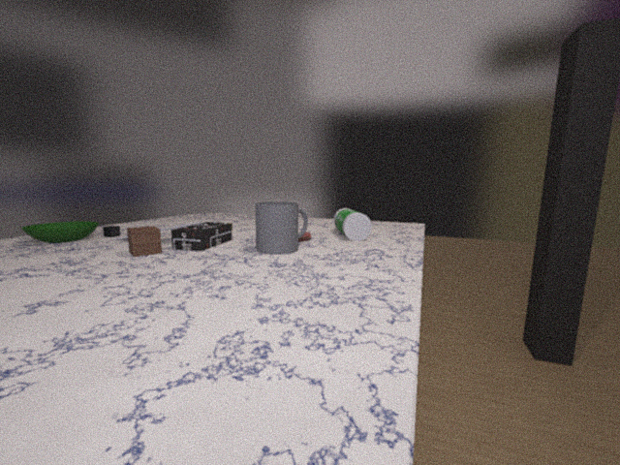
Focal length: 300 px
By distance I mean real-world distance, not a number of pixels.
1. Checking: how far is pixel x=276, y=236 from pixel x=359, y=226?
~22.4 cm.
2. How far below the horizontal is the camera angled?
~9 deg.
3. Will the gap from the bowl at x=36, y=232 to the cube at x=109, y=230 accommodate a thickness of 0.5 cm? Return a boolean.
True
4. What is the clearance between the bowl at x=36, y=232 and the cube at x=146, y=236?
~17.0 cm.
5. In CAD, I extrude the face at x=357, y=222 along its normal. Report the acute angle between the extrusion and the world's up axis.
~90 deg.
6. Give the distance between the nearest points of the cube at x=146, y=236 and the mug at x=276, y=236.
~17.2 cm.
